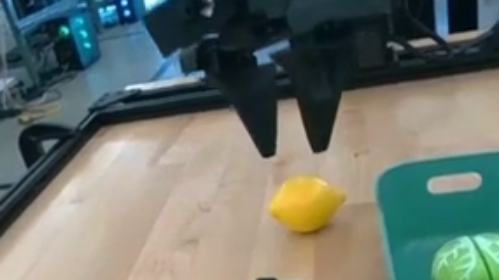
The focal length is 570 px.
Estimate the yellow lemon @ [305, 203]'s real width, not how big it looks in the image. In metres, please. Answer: roughly 0.044 m
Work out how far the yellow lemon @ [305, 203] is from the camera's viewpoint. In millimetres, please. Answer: roughly 411 mm
